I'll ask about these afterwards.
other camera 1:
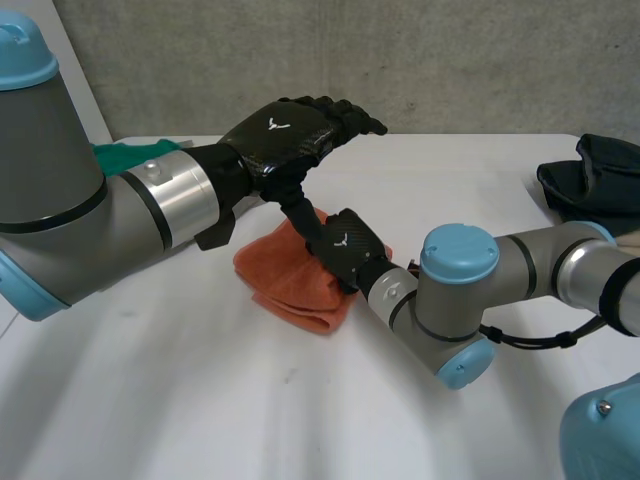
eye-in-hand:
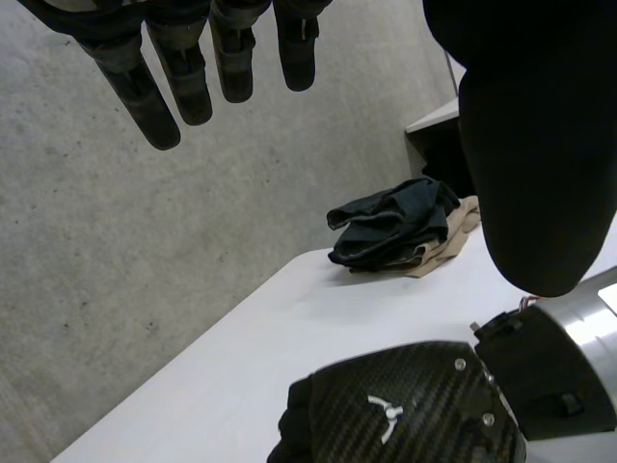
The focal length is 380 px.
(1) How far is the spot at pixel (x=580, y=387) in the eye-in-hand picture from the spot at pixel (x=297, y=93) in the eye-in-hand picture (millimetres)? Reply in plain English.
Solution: Somewhere around 1048 millimetres.
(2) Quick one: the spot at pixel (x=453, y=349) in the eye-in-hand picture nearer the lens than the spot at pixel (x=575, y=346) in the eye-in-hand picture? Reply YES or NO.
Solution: NO
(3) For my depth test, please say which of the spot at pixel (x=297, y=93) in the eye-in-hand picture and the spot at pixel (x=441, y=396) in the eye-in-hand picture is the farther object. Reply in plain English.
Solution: That's the spot at pixel (x=297, y=93) in the eye-in-hand picture.
